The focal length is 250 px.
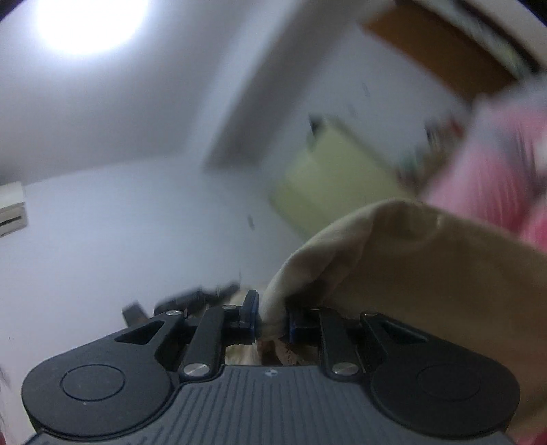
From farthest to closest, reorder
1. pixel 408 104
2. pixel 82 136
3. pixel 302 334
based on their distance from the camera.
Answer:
pixel 408 104, pixel 82 136, pixel 302 334

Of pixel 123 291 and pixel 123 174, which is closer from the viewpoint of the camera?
pixel 123 291

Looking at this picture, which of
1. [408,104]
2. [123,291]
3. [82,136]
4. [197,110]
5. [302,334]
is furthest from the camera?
[197,110]

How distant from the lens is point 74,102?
1.29 m

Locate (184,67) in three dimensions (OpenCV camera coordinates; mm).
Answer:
(-742, -1461, 1766)

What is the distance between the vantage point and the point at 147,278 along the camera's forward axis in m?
1.50

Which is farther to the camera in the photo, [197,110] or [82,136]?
[197,110]

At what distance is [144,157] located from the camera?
2.28m

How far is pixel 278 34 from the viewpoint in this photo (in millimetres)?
1630

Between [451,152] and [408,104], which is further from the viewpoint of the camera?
[408,104]

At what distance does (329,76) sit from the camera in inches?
90.06

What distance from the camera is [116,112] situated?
167.2 centimetres

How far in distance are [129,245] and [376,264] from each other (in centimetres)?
179.3

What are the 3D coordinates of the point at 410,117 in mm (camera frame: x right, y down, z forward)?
(1342, -1131, 1977)

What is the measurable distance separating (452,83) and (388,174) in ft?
3.52

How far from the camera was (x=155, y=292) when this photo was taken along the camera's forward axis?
4.806 feet

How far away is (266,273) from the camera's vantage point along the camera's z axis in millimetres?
2048

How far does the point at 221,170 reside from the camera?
276.9 cm

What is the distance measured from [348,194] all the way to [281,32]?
61.79 inches

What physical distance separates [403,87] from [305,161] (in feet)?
4.14

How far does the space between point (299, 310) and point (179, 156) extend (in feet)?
9.25

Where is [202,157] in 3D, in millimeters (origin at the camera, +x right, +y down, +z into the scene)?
(-694, -817, 2496)

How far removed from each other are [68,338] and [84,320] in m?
0.15
